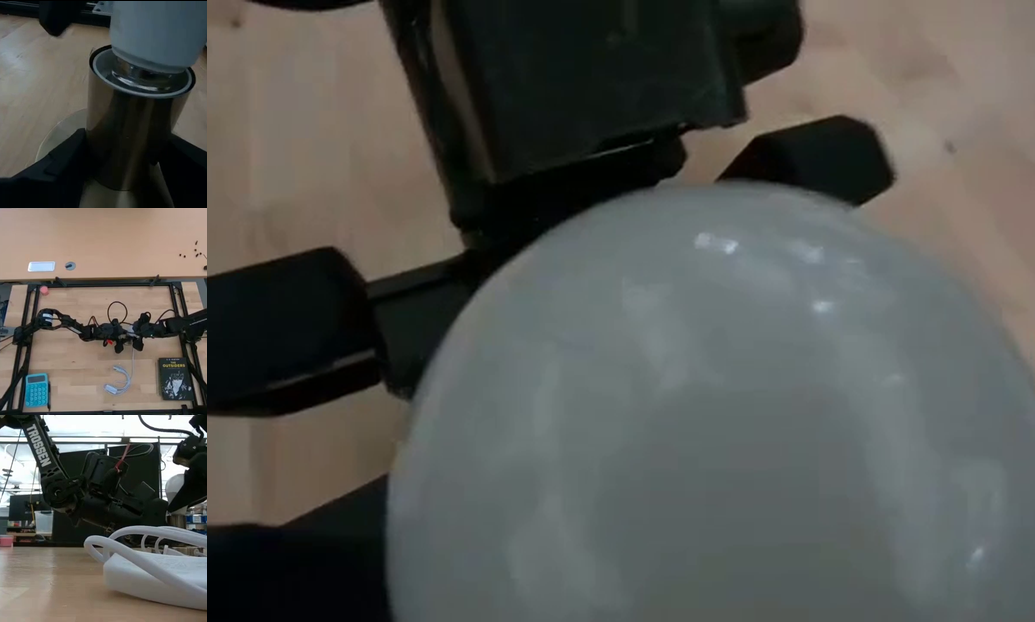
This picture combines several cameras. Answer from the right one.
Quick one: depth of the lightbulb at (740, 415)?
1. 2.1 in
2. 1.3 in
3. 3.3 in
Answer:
1. 2.1 in
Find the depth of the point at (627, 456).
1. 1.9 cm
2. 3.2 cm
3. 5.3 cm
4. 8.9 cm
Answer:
3. 5.3 cm
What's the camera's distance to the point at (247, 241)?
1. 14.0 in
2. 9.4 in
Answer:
2. 9.4 in
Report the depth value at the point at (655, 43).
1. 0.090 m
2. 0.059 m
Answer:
1. 0.090 m
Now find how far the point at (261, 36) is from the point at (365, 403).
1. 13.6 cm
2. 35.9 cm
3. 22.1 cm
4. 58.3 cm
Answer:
3. 22.1 cm
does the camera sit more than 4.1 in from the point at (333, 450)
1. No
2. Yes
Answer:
2. Yes
